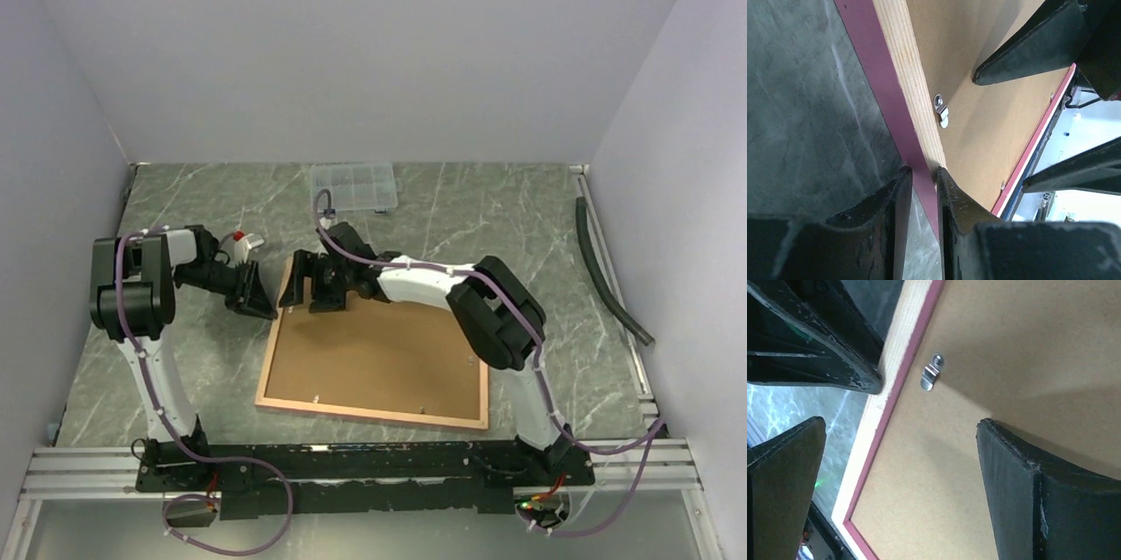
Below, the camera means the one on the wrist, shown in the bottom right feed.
From the wrist camera view, how far is the small silver metal clip at (930, 372) from the fingertips? Round it.
Answer:
Around 3 cm, I'd say.
